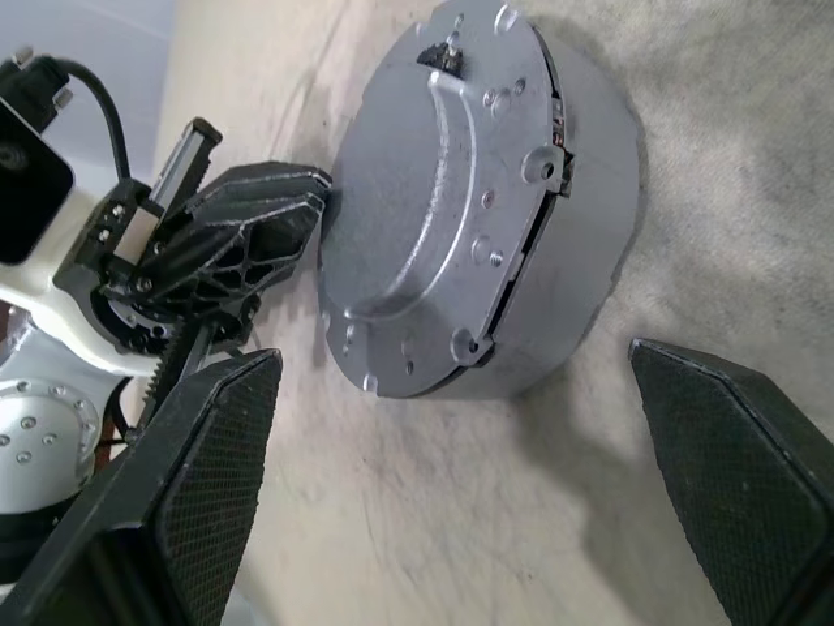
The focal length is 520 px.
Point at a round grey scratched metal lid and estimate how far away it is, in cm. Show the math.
Location: (445, 292)
Edges: (401, 397), (542, 49)
Size in the image = √((542 − 401)² + (397 − 49)²) = 375 px
True size ≈ 7.5 cm
Depth = focal length × true size / size in the image = 520 × 7.5 / 375 = 10.4 cm
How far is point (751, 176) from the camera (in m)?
0.091
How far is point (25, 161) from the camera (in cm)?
16.0
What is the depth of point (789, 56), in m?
0.088
